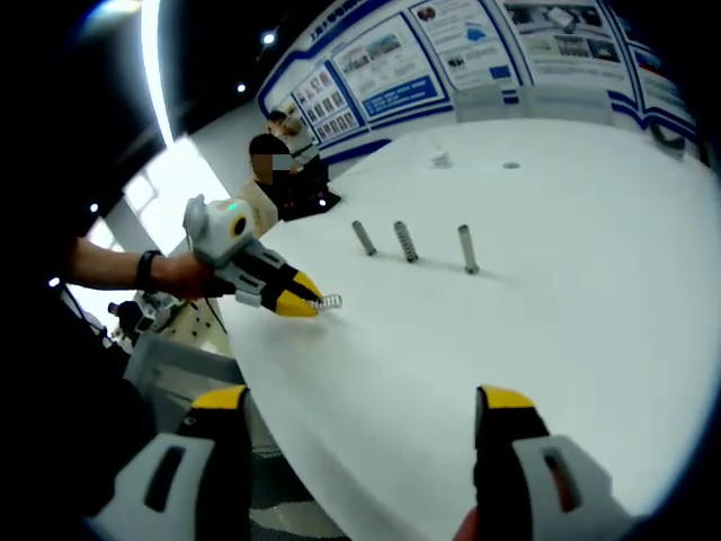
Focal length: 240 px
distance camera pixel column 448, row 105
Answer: 66.0 in.
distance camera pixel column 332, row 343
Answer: 10.3 in.
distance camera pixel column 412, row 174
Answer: 21.7 in.
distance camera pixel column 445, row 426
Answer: 5.7 in.
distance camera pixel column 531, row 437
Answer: 2.2 in.
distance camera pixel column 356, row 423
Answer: 7.0 in.
